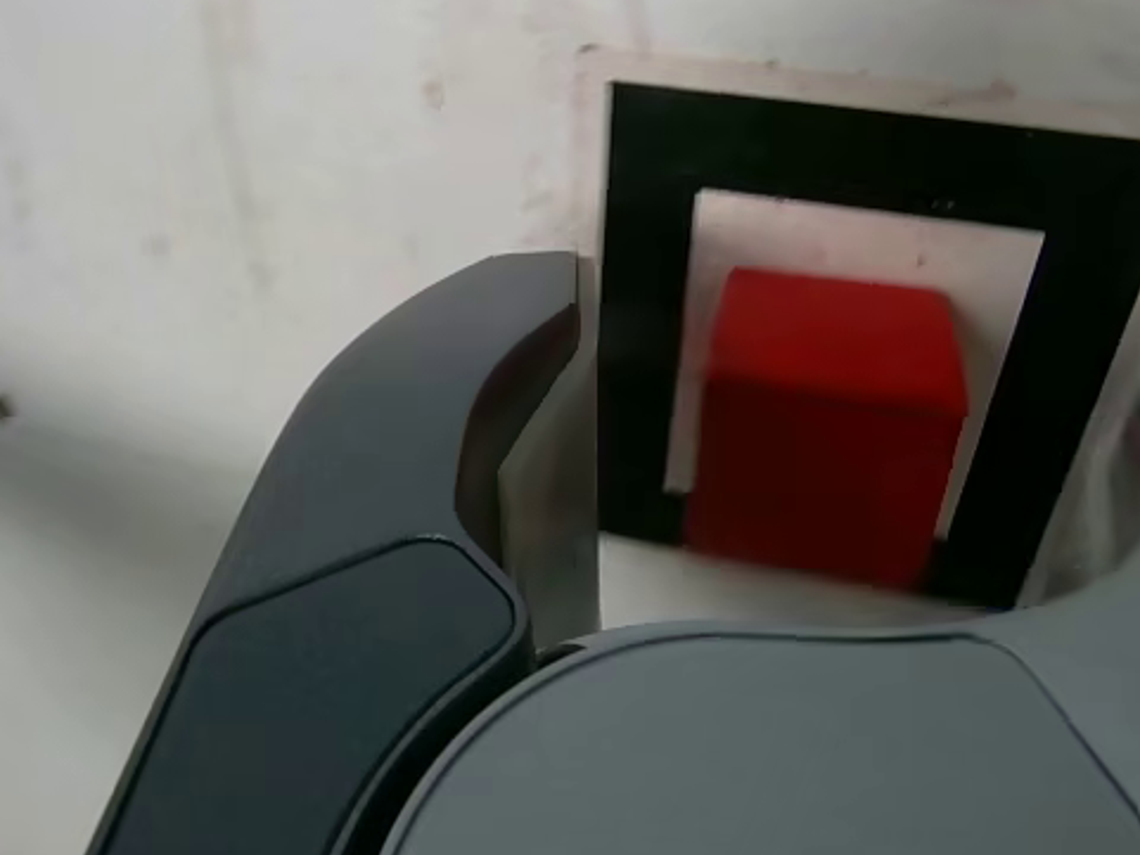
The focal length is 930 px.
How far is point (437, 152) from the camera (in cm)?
18.0
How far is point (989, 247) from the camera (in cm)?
16.4
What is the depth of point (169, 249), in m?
0.208
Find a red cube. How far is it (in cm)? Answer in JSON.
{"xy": [835, 403], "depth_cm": 14.0}
